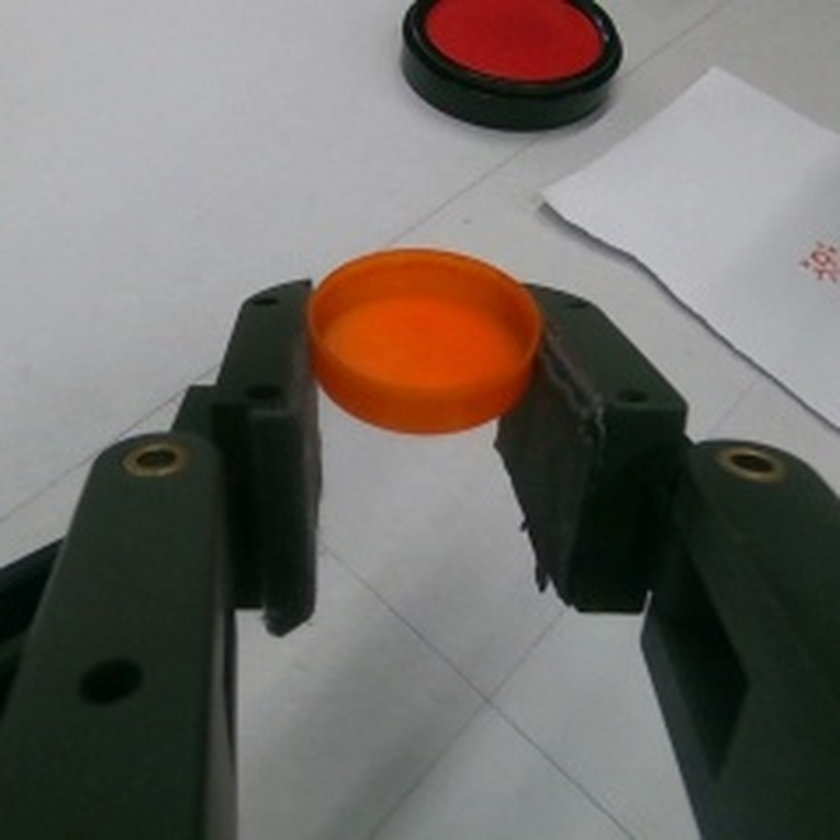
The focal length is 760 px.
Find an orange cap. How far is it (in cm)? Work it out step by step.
Position in the image: (425, 341)
Edges: (313, 341), (540, 341)
Apparent size = 540 - 313 = 227 px
Actual size ~ 2.6 cm
Distance = focal length * actual size / apparent size = 760 * 2.6 / 227 = 8.7 cm
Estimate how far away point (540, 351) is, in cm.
8.5
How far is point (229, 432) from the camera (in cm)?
7.8
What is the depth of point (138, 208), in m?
0.205
